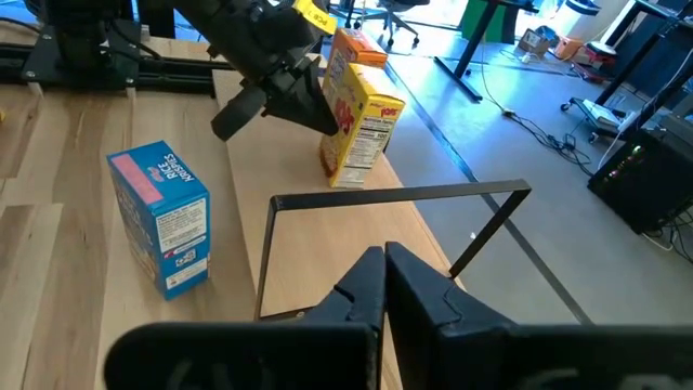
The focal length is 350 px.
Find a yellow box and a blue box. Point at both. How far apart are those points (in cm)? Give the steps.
Yellow box: at (366, 106), depth ≈ 33.9 cm
Blue box: at (162, 194), depth ≈ 24.7 cm
Gap across the image ≈ 17.0 cm
Depth gap = 33.9 - 24.7 = 9.2 cm
Distance = √(gap across the image² + depth gap²) = √(17.0² + 9.2²) = 19.3 cm
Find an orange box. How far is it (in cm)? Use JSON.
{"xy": [357, 49], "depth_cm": 41.1}
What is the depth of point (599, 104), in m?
3.157
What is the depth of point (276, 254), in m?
0.329
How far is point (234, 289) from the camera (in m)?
0.340
